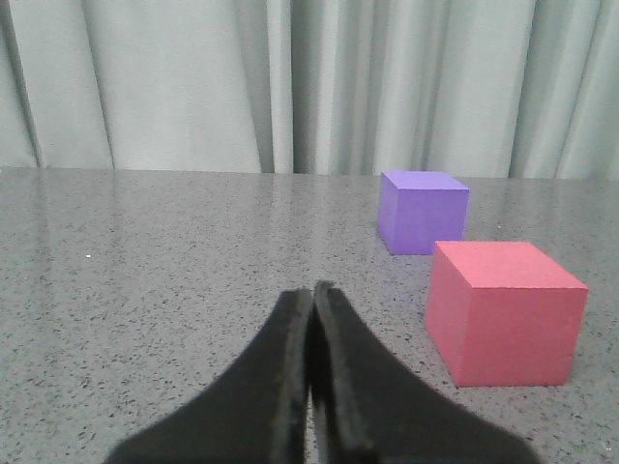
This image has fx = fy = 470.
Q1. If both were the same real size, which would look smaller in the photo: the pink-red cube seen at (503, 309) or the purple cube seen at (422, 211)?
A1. The purple cube.

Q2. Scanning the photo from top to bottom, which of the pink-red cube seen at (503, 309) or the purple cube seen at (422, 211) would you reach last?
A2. The pink-red cube.

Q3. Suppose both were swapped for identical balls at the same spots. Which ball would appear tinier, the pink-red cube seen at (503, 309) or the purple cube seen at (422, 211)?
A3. The purple cube.

